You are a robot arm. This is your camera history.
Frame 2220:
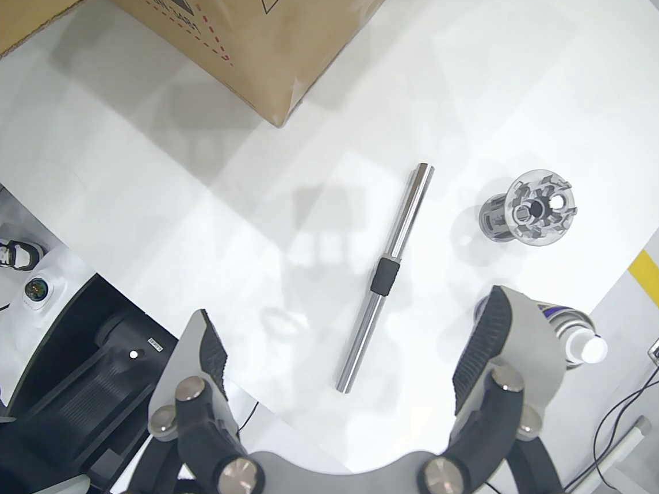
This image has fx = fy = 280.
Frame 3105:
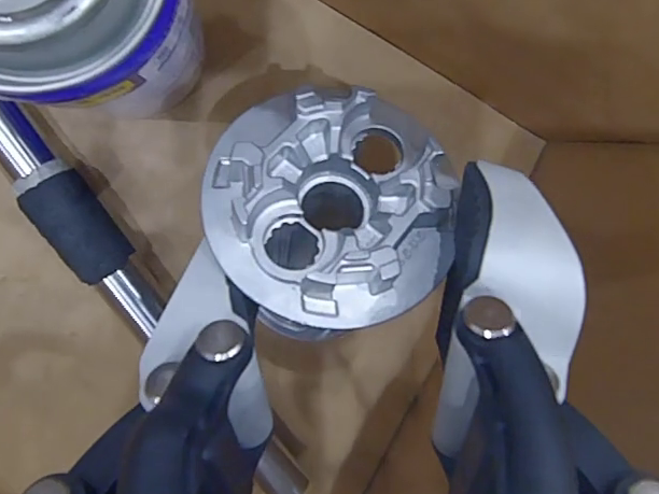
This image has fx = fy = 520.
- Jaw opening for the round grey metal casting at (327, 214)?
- 5.2 cm.
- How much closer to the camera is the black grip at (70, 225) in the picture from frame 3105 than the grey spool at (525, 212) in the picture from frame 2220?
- 6.2 cm.
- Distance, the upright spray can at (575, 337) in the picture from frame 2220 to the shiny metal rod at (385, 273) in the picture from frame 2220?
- 14.3 cm.
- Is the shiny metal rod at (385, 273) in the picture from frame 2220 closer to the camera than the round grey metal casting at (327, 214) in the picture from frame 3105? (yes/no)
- No.
